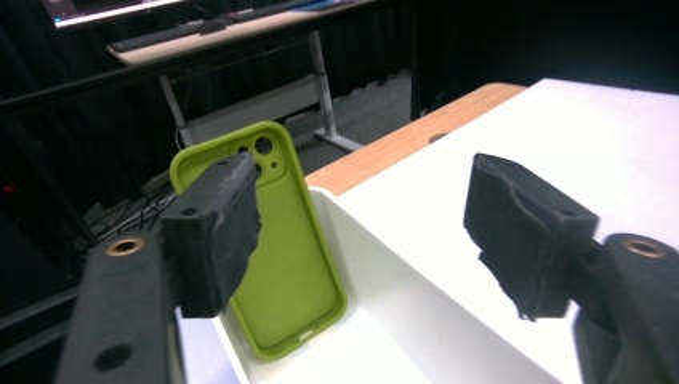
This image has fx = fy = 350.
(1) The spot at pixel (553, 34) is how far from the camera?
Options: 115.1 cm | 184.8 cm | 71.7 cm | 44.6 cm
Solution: 115.1 cm
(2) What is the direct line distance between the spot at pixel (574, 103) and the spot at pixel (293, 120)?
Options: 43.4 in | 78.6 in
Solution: 78.6 in
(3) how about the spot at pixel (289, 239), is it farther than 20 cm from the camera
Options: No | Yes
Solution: Yes
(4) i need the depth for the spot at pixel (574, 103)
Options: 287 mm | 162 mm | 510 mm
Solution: 510 mm
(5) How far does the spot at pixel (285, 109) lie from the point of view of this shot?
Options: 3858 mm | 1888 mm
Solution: 1888 mm
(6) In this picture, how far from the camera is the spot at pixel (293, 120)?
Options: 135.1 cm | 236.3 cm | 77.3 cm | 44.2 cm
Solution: 236.3 cm
